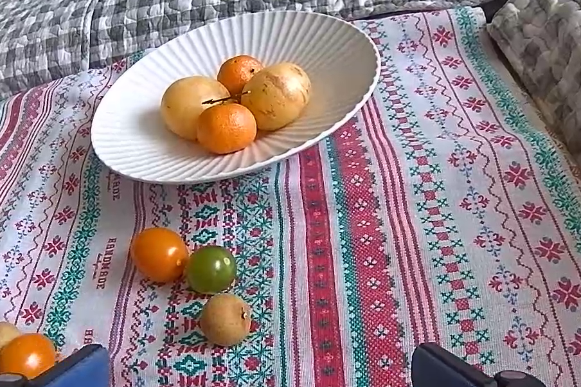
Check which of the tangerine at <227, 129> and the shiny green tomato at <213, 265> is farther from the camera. the tangerine
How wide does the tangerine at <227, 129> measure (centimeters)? about 3.9 cm
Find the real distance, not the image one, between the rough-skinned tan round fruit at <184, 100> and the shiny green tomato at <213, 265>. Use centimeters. about 13.0 cm
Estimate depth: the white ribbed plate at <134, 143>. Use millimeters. about 326 mm
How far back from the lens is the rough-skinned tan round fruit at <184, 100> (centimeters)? about 31.5 cm
